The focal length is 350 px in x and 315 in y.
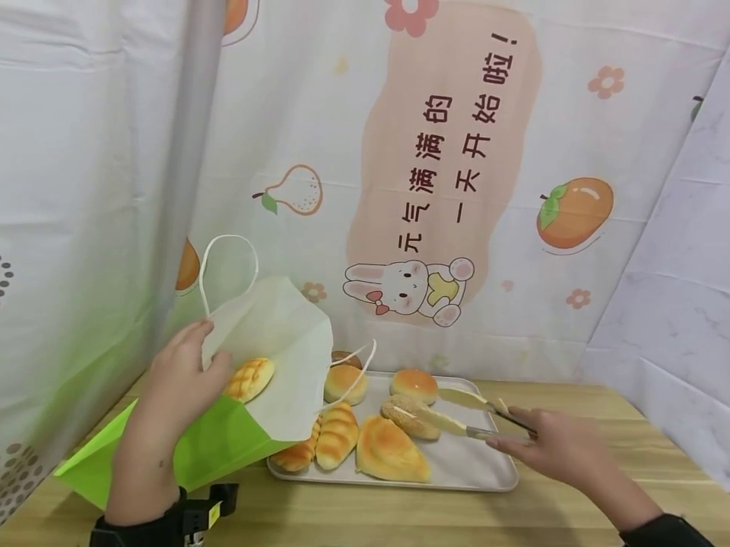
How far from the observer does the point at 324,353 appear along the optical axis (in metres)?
0.564

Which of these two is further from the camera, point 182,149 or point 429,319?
point 429,319

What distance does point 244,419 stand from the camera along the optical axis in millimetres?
364

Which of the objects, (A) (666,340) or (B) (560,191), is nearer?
(B) (560,191)

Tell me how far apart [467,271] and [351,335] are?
27.3 cm

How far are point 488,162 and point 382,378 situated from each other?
19.55 inches

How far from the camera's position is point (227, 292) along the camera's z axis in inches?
26.16

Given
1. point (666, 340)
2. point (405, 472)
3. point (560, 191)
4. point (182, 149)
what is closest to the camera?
point (405, 472)

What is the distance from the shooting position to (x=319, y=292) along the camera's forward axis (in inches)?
26.61

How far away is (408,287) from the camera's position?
690mm

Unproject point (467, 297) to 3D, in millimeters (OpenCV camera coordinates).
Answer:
(202, 52, 694)

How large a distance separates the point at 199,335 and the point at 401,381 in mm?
440

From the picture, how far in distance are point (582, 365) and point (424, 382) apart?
14.47 inches

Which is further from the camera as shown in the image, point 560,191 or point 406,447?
point 560,191

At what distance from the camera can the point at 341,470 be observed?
51.9 centimetres

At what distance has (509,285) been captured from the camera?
0.682 metres

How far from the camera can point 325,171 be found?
592 millimetres

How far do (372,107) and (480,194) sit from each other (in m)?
0.241

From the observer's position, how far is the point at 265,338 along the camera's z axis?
0.642 metres

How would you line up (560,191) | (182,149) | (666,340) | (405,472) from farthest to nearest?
(666,340), (560,191), (182,149), (405,472)

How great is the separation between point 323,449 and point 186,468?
0.203 m

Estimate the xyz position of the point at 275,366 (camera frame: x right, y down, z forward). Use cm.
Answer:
(-15.7, 18.2, 62.3)

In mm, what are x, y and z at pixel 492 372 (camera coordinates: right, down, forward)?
(275, 236, 758)
